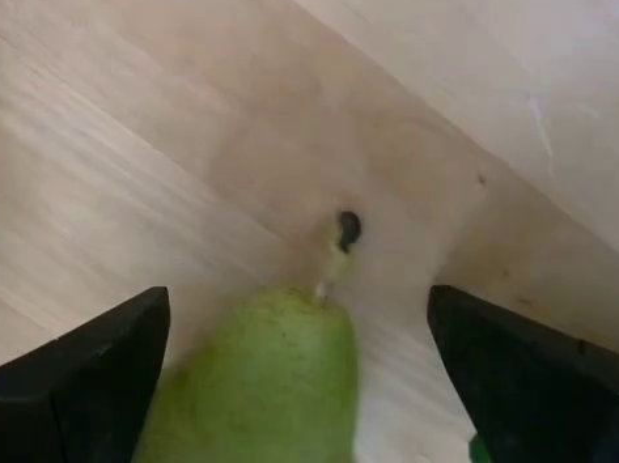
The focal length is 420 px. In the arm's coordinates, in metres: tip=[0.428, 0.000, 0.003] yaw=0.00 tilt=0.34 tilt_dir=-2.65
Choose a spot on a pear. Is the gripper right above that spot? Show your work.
Pear: pixel (258, 372)
Going straight down, the gripper lands at: (300, 301)
Gap right in the image ≈ -0.003 m
Gap up in the image ≈ 0.003 m
Image right, in the arm's axes = (cos(yaw), sin(yaw)) = (cos(0.00), sin(0.00)) = (1.000, 0.000)
Image up, in the arm's axes = (-sin(yaw), cos(yaw)) = (0.000, 1.000)
Move = gap right × image right + gap up × image up = -0.003 × (1.000, 0.000) + 0.003 × (0.000, 1.000) = (-0.003, 0.003) m
Goal = tip + move = (0.428, 0.000) + (-0.003, 0.003) = (0.425, 0.003) m
Distance to move = √((-0.003)² + 0.003²) = 0.004 m
Lined up (within 0.02 m)? 0.004 < 0.02, so yes
